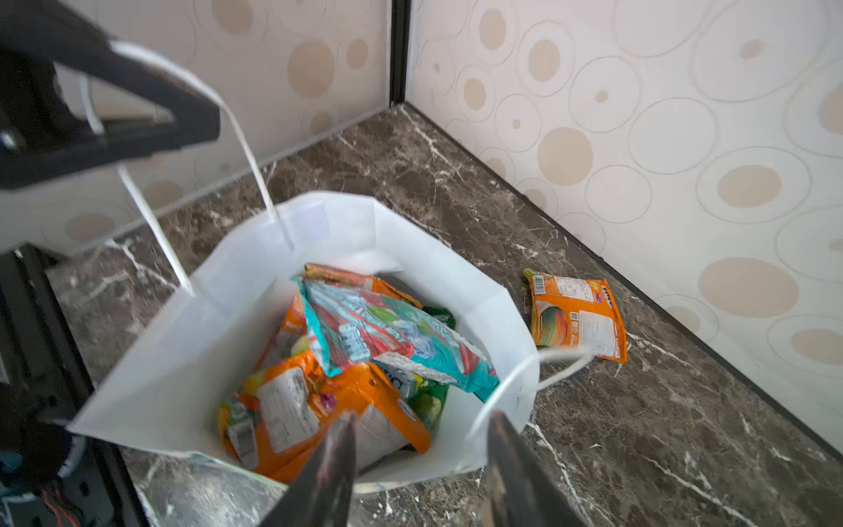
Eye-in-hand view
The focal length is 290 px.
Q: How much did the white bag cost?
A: The photo can't tell us what the bag cost.
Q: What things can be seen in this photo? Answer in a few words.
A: White bag, colourful packets, marble-patterned surface, circle-patterned wall, gripper parts
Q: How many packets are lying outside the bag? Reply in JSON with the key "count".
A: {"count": 1}
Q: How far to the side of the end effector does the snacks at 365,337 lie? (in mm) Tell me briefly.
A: Just about 37 mm left.
